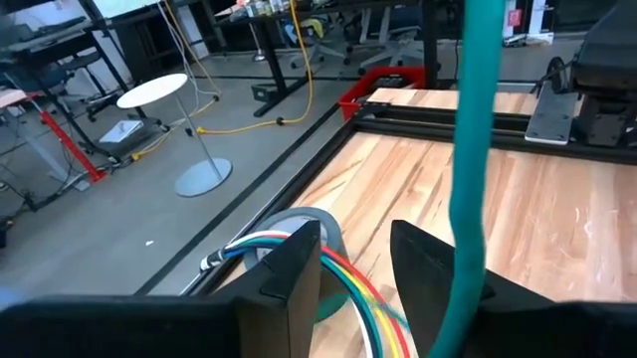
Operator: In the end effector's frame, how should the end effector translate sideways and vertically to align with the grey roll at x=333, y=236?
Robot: Right by 2 mm, then down by 110 mm
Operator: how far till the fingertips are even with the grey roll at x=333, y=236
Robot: ~197 mm
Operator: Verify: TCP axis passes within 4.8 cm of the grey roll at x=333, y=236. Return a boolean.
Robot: False
